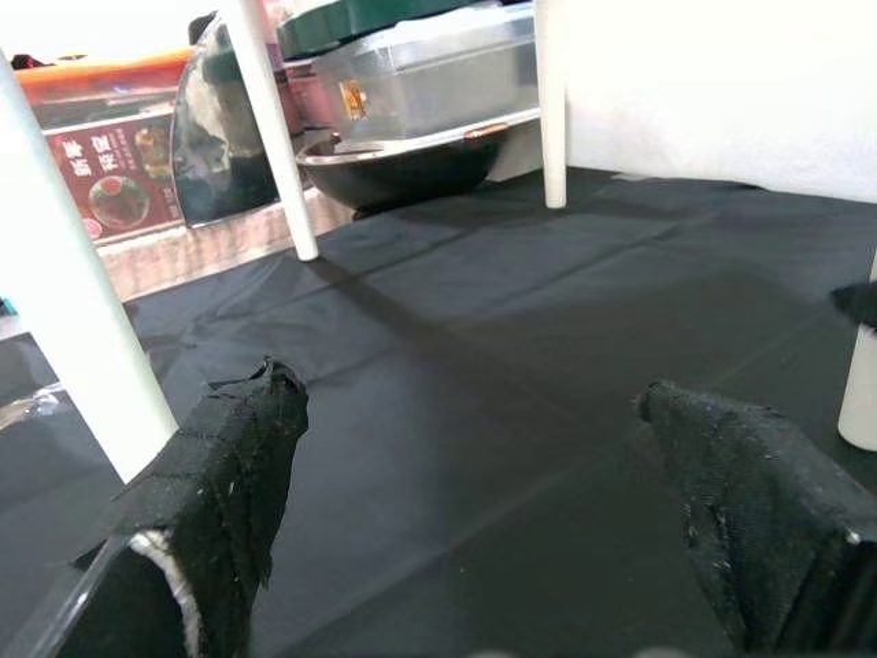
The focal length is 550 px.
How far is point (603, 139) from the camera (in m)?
0.802
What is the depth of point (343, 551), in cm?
27.2
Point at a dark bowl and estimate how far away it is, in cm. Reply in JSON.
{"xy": [351, 185], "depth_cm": 82.0}
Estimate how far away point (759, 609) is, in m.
0.070
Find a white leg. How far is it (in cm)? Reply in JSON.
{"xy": [272, 115], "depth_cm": 60.0}
